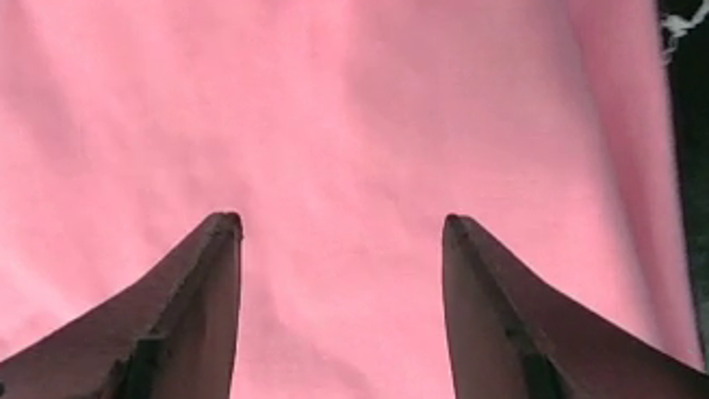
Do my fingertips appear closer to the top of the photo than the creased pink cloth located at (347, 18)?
No

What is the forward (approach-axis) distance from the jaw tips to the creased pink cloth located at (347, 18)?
Around 0.059 meters

